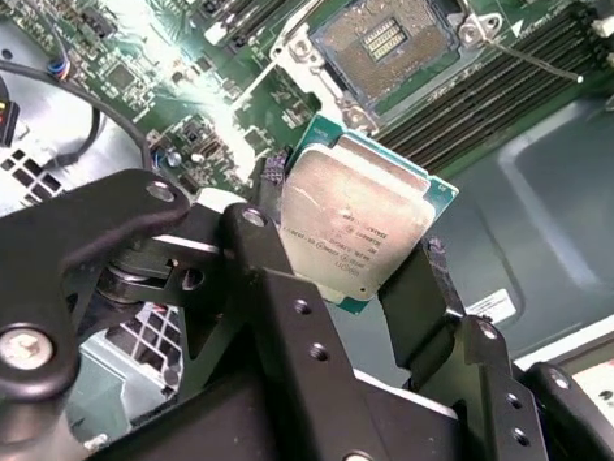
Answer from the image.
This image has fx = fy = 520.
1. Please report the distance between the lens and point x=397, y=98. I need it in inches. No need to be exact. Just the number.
11
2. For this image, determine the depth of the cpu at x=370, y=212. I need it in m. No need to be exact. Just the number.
0.15
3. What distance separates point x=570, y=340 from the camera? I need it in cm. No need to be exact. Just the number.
18
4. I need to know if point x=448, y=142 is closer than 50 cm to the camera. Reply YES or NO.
YES
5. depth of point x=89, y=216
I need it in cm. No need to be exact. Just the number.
9
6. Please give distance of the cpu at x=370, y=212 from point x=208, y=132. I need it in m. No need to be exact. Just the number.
0.17
